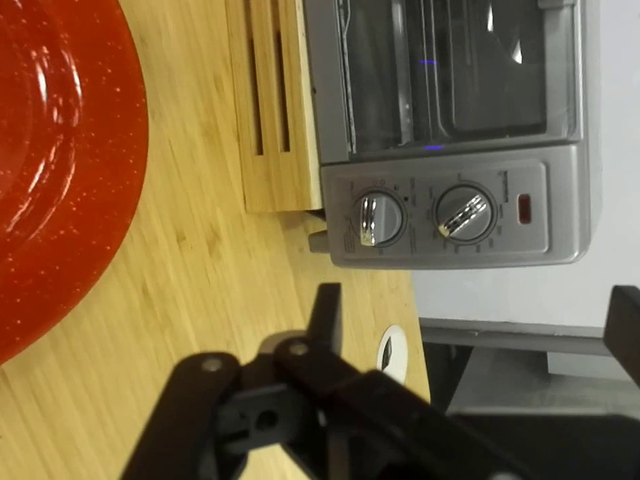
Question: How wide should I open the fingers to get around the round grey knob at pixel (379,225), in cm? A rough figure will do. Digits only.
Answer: 3

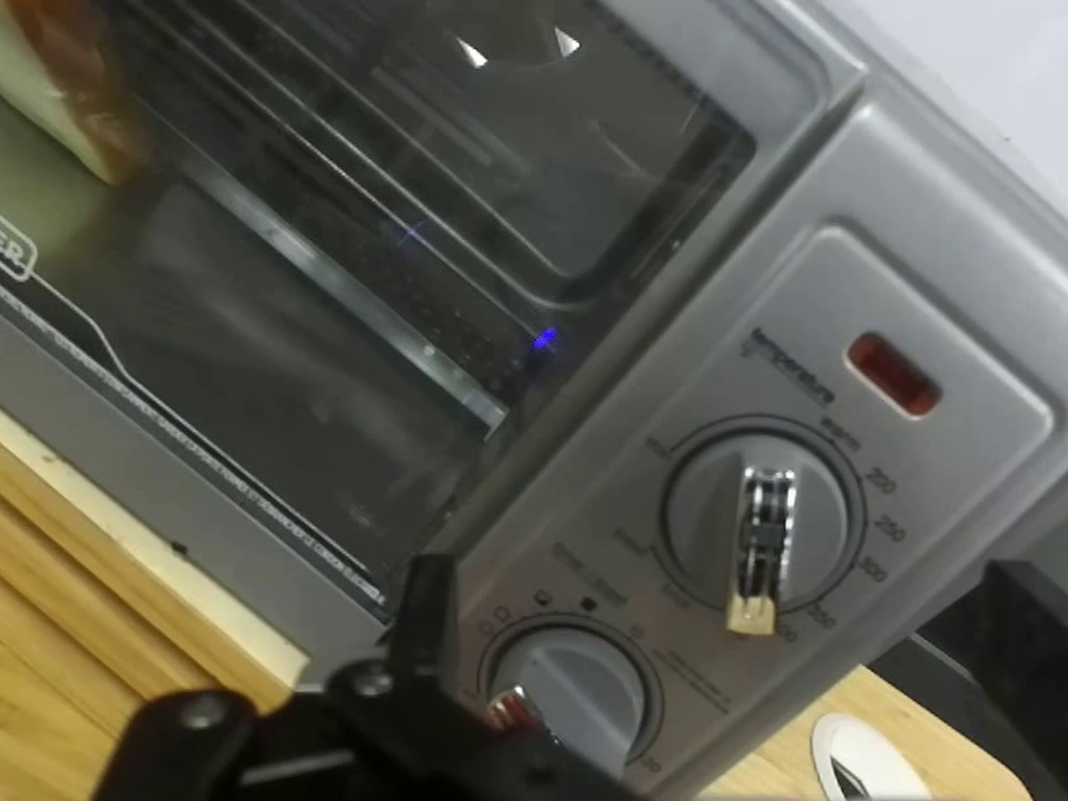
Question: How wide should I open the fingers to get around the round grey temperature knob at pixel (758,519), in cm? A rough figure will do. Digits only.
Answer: 4

